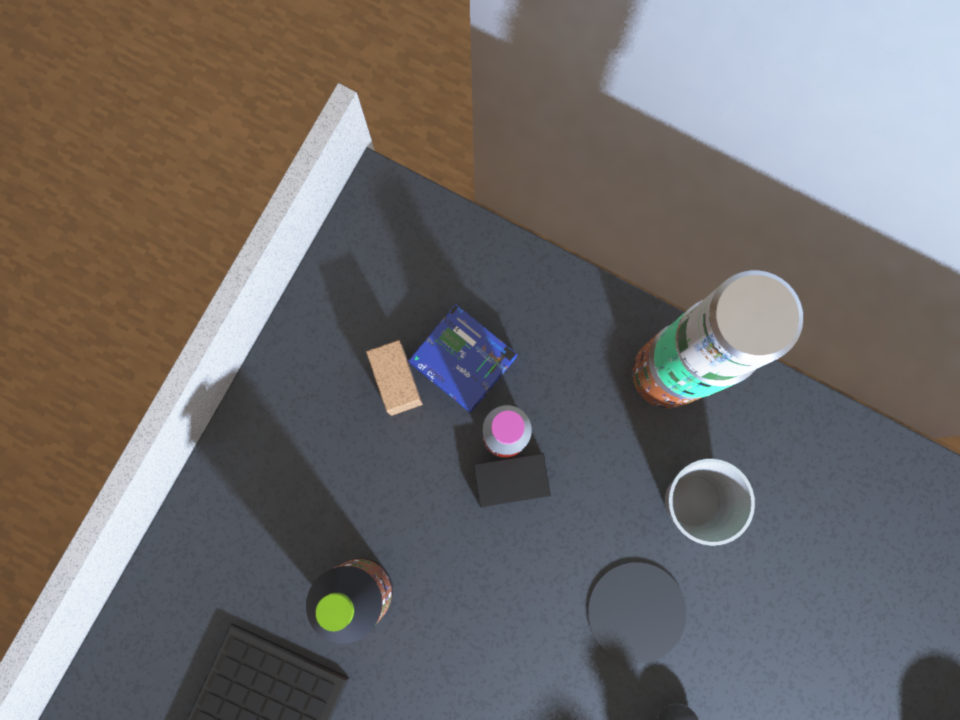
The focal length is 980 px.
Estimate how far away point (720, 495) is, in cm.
99.7
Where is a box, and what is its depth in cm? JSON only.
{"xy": [512, 480], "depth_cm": 98.8}
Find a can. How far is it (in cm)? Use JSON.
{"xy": [740, 326], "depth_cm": 68.8}
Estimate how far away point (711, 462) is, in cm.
93.0
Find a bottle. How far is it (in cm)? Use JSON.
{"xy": [506, 431], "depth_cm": 89.7}
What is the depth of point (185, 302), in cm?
199.5
